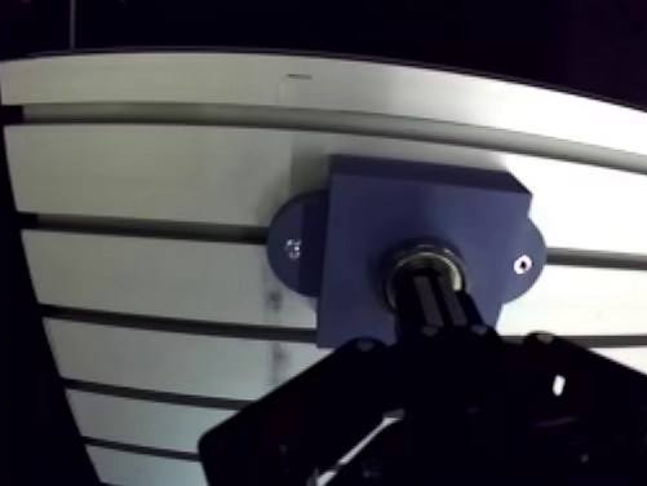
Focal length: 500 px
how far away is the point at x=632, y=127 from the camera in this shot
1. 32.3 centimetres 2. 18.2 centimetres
2. 18.2 centimetres
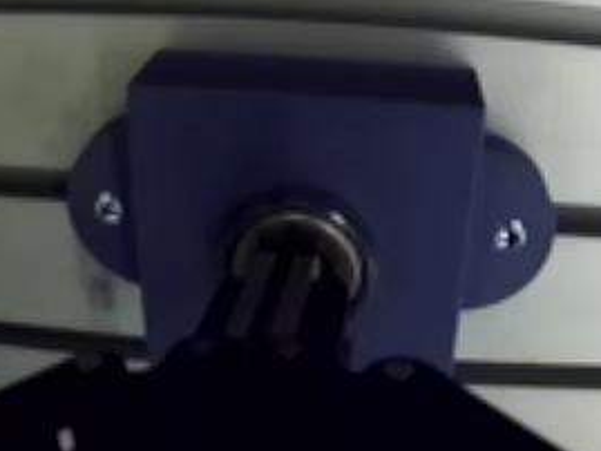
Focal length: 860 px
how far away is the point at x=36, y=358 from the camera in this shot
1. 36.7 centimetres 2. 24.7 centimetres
2. 24.7 centimetres
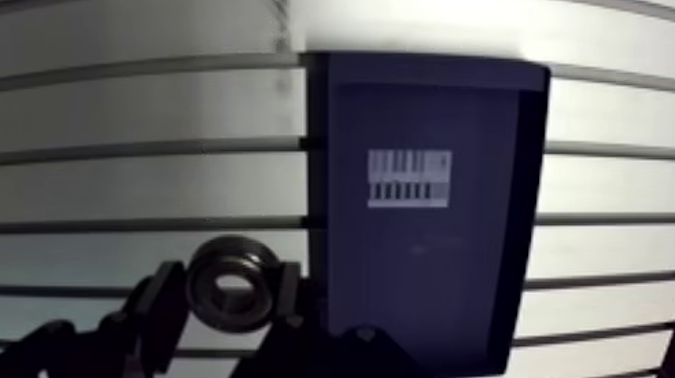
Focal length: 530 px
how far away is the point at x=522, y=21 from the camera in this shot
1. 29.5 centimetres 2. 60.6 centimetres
1. 29.5 centimetres
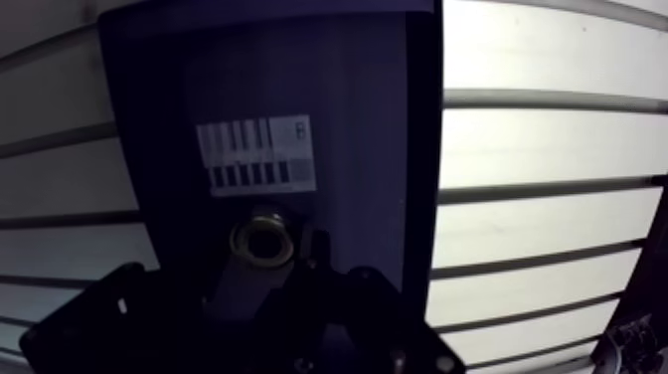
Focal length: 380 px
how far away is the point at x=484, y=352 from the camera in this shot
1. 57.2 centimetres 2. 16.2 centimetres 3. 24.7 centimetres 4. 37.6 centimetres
3. 24.7 centimetres
